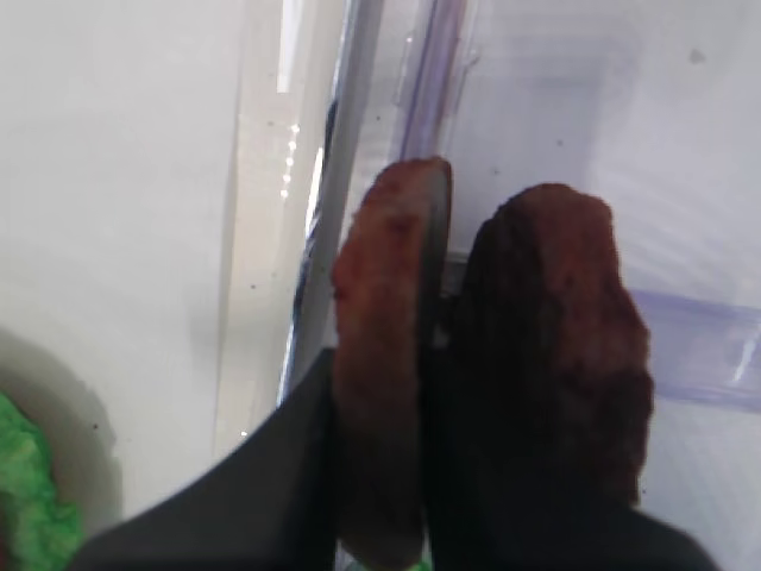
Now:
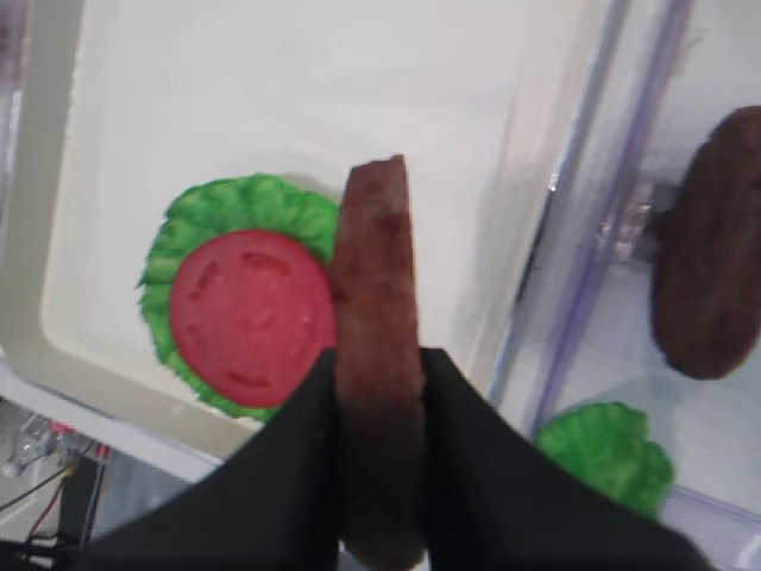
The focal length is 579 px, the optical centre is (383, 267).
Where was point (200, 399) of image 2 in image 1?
out of view
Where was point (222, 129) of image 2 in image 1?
out of view
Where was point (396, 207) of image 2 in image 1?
moved
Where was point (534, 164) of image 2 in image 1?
[277, 249]
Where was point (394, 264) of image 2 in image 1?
moved
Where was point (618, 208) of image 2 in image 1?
hidden
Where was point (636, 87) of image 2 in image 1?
[401, 132]
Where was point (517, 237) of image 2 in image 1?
[270, 351]
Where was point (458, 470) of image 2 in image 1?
on the gripper
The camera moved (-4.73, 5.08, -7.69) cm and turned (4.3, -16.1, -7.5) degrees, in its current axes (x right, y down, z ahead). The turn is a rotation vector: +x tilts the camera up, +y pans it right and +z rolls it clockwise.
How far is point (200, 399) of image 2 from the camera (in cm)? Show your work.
Match in image 1: out of view, so can't triangulate
Depth ≈ 27.6 cm
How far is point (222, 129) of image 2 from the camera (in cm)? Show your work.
Match in image 1: out of view, so can't triangulate
Depth ≈ 28.1 cm
